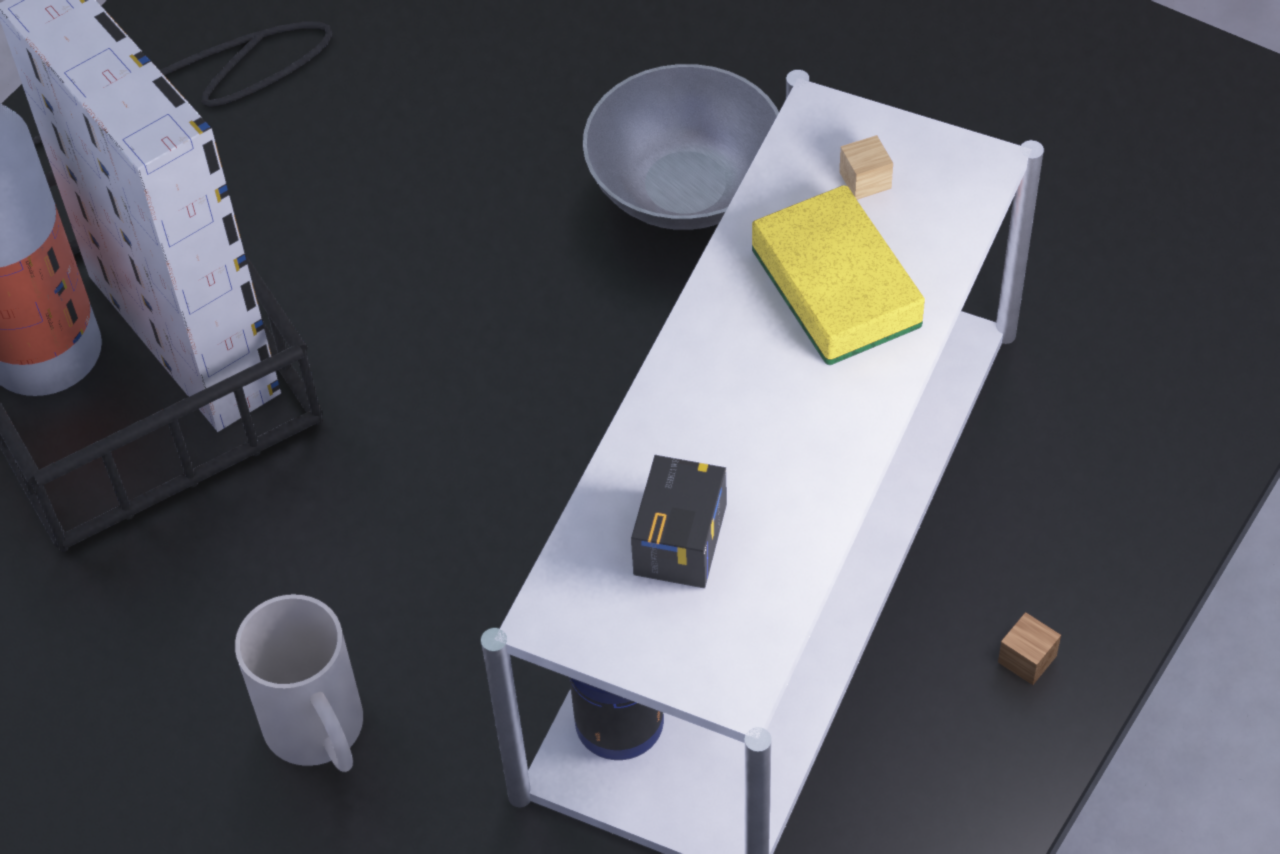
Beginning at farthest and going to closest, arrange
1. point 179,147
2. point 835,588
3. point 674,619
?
1. point 835,588
2. point 179,147
3. point 674,619

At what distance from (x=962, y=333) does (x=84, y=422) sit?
2.167 feet

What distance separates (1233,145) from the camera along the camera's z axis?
2003mm

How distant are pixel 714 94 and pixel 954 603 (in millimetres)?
479

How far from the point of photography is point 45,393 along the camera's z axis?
190.3 centimetres

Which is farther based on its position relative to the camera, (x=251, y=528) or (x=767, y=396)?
(x=251, y=528)

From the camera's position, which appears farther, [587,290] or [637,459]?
[587,290]

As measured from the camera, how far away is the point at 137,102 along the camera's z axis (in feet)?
5.456

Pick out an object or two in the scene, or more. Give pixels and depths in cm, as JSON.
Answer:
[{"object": "bowl", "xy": [677, 143], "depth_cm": 201.6}, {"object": "block", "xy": [866, 167], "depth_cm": 169.0}]

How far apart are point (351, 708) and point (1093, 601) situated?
1.712ft

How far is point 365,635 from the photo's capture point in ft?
5.829

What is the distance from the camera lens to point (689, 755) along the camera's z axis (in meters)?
1.702

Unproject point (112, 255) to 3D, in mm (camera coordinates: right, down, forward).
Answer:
(-386, -125, 1847)

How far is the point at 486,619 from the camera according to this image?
70.11 inches

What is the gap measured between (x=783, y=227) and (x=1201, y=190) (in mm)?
473

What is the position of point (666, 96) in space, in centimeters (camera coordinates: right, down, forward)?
(2.1, -26.3, 200.9)

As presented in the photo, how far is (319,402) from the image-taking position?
189.2 centimetres

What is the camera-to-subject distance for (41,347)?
6.098ft
